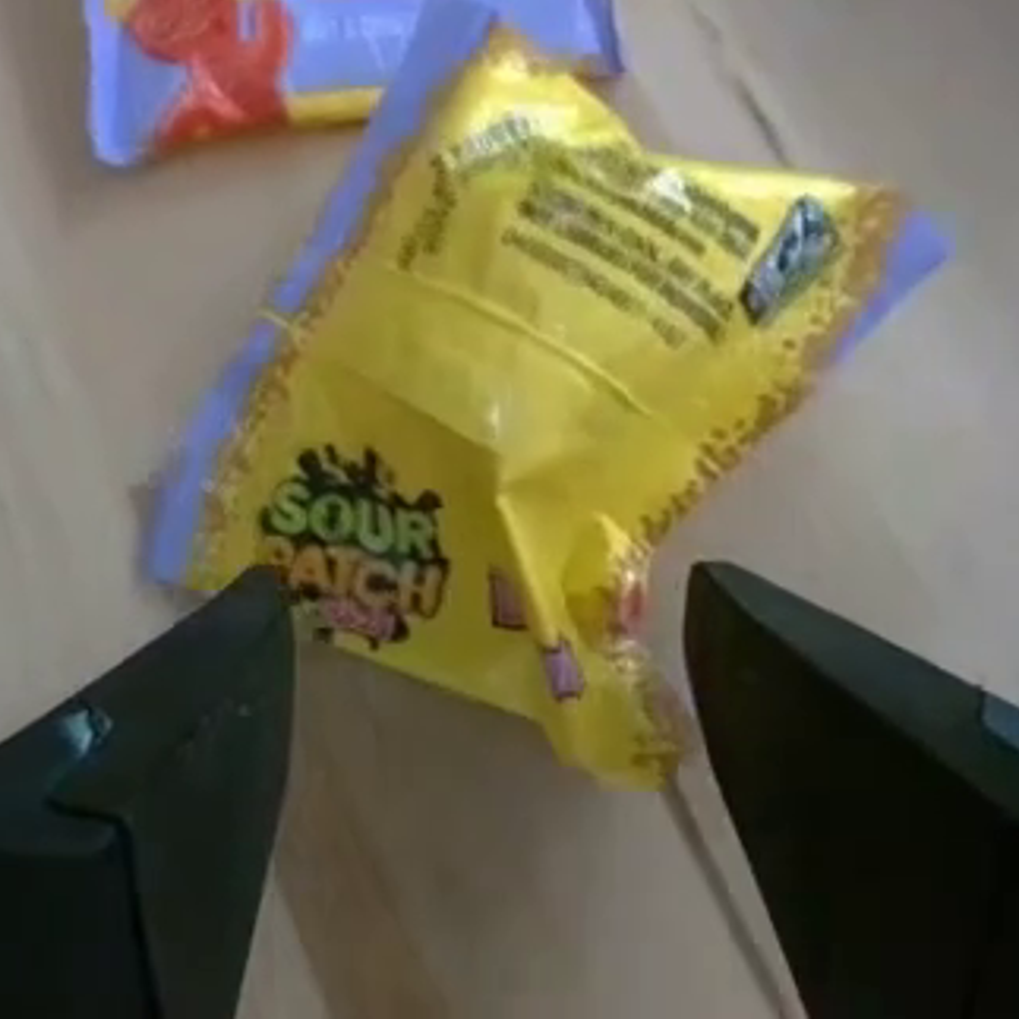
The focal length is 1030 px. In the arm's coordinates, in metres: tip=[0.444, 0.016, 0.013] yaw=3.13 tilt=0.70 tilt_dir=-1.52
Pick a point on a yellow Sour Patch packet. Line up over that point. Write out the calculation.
Yellow Sour Patch packet: at (522, 392)
Going straight down, the gripper lands at: (518, 620)
Error right in the picture ≈ 0.000 m
Error up in the picture ≈ 0.020 m
Picture right, in the arm's axes = (cos(yaw), sin(yaw)) = (cos(3.13), sin(3.13)) = (-1.000, 0.012)
Picture up, in the arm's axes = (-sin(yaw), cos(yaw)) = (-0.012, -1.000)
Move = error right * picture right + error up * picture up = 0.000 * (-1.000, 0.012) + 0.020 * (-0.012, -1.000) = (0.000, -0.020) m
New position = tip + move = (0.444, 0.016) + (0.000, -0.020) = (0.444, -0.004) m
Distance to move = sqrt(0.000^2 + (-0.020)^2) = 0.02000 m
Lined up to begin with (within 0.02 m)? 0.02000 >= 0.02, so no
